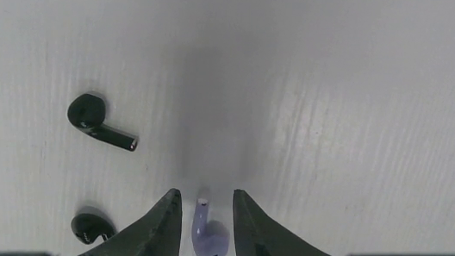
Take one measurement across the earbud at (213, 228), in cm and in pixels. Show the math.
Physical size ≈ 1.7 cm
Opposite edges: (192, 228), (226, 228)
Apparent size = 226 - 192 = 34 px
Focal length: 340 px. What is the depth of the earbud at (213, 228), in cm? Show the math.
Distance = focal length · physical size / apparent size = 340 · 1.7 / 34 = 17.0 cm
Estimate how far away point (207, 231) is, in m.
0.167
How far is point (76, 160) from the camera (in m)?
0.159
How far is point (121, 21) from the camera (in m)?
0.139
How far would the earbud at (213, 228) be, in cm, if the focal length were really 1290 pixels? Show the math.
Distance = focal length · physical size / apparent size = 1290 · 1.7 / 34 = 64.5 cm
